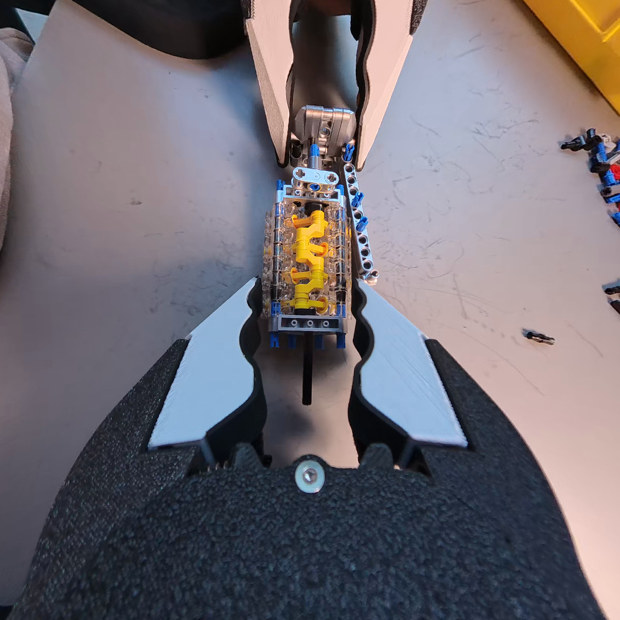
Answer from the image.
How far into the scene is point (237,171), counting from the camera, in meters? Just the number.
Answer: 0.172
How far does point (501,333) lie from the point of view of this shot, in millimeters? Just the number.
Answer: 171
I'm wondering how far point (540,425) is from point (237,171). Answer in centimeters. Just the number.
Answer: 25.2
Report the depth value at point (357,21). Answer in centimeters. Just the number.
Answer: 15.7
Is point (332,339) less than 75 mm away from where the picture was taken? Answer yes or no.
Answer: No.
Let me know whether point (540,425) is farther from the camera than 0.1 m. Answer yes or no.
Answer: Yes.
